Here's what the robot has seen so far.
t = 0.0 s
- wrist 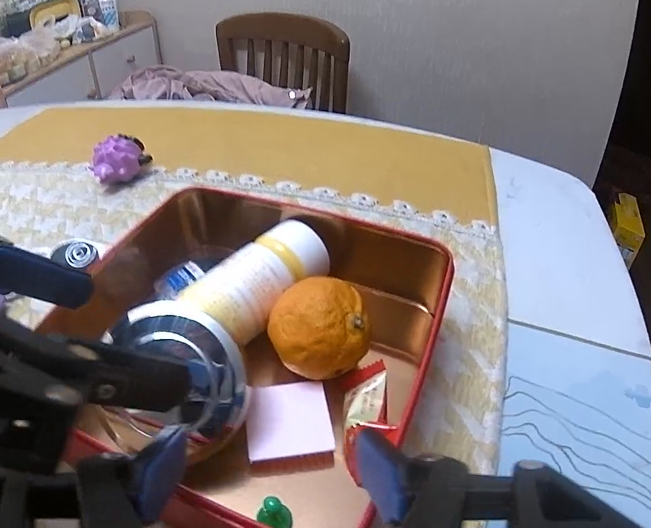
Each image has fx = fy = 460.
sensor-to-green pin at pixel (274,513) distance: 17.9cm
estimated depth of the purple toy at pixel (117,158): 40.2cm
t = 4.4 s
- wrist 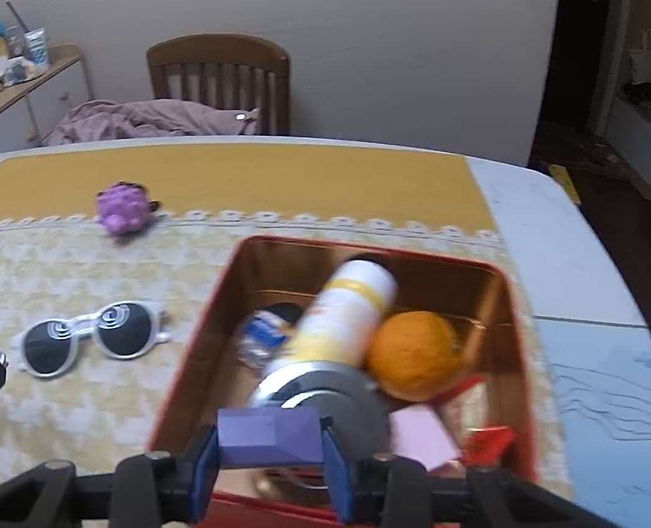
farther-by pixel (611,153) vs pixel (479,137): 114.8cm
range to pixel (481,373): 29.6cm
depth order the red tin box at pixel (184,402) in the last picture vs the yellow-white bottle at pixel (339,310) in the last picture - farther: the yellow-white bottle
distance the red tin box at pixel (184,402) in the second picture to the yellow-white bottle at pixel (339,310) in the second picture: 10.5cm
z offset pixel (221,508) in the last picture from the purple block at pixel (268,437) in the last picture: 4.7cm
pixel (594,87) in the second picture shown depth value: 250.2cm
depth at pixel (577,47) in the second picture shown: 235.8cm
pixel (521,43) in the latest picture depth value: 106.6cm
